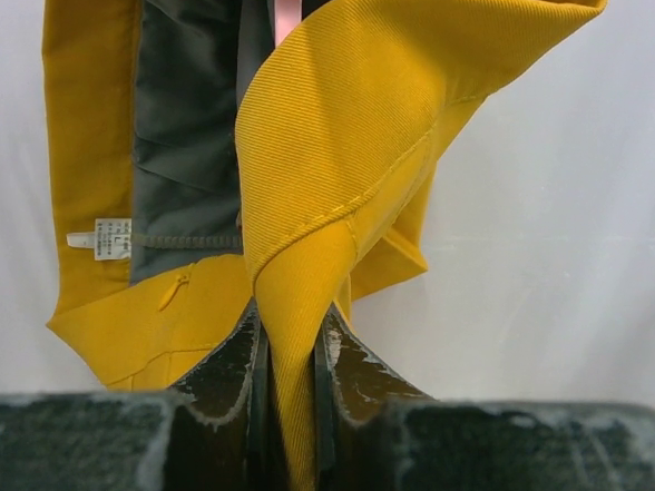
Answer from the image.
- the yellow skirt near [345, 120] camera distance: 10.4cm.
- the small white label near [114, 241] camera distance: 25.4cm.
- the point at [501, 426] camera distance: 3.4cm.
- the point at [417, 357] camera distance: 50.3cm.
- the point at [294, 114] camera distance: 10.2cm.
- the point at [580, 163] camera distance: 40.7cm.
